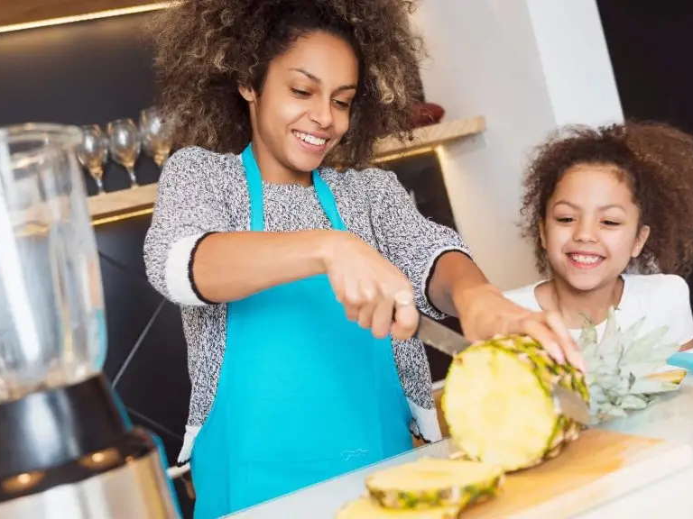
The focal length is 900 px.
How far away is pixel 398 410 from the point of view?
1.38 meters

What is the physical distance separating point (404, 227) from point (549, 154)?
767 millimetres

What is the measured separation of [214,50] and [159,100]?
942mm

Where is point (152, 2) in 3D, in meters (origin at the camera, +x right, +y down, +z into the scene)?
(-0.53, -0.70, 2.41)

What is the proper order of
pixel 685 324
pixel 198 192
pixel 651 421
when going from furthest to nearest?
pixel 685 324 > pixel 198 192 > pixel 651 421

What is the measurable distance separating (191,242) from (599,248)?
3.24 ft

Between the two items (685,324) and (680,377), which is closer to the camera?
(680,377)

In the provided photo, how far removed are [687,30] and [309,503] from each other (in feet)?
7.00

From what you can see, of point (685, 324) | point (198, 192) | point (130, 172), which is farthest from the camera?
point (130, 172)

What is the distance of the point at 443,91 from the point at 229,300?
1.72 meters

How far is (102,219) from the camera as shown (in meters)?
2.32

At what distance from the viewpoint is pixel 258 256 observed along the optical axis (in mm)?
1061

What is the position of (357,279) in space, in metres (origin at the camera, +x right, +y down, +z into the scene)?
(0.01, 0.02, 0.96)

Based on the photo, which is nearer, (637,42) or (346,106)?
(346,106)

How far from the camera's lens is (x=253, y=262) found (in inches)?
41.9

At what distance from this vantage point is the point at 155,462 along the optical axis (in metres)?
0.58

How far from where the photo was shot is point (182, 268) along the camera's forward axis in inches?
42.9

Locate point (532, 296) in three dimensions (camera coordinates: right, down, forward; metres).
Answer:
(0.39, 0.08, 1.88)

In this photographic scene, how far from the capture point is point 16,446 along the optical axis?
539mm

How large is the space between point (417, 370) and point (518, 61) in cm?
119

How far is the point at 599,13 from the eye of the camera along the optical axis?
102 inches

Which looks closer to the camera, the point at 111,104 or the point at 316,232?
the point at 316,232

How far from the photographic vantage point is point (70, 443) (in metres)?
0.55
